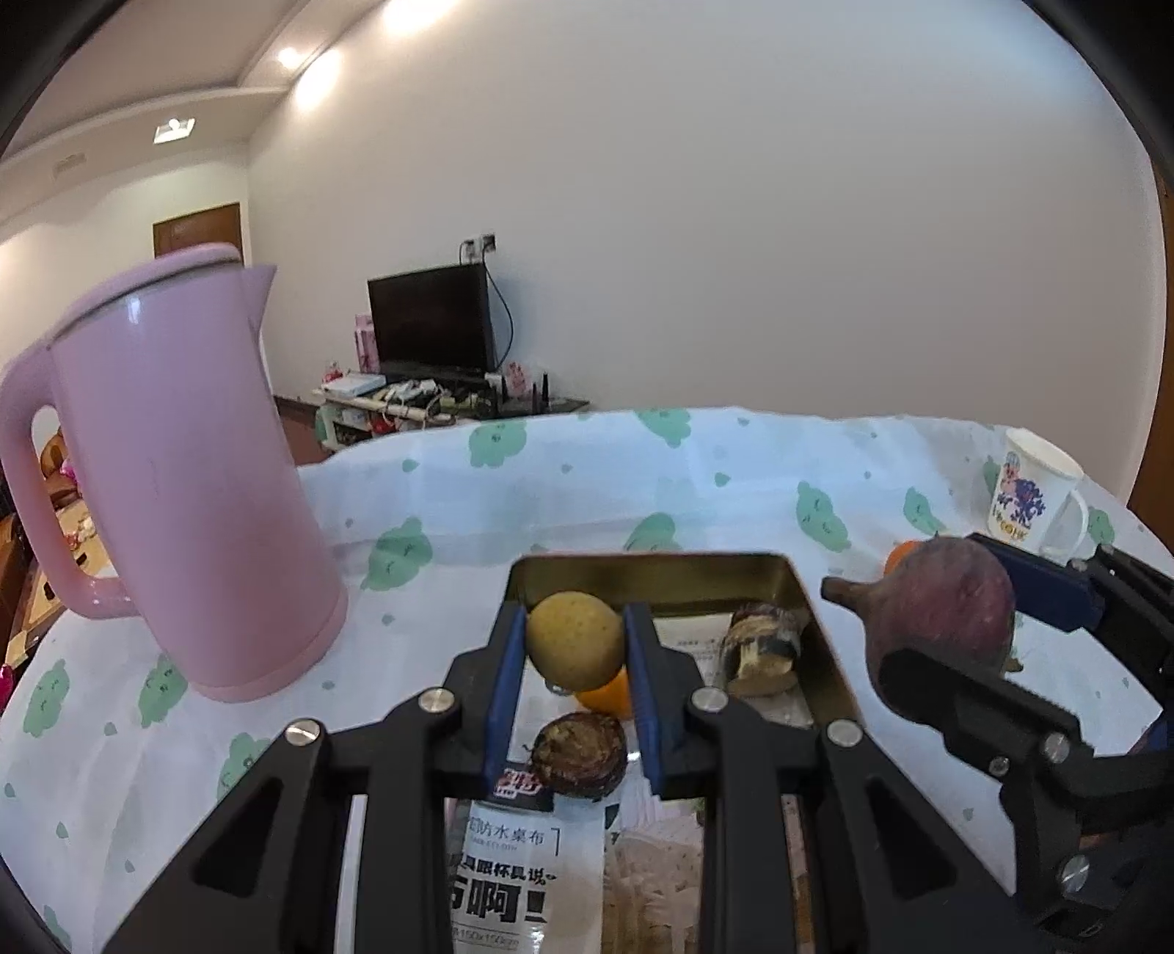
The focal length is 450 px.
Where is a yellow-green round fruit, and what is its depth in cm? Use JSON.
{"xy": [572, 630], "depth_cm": 10.6}
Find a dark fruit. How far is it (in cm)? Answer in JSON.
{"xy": [580, 750], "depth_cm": 15.5}
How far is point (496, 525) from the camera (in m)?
0.312
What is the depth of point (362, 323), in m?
2.027
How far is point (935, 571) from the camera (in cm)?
8.1
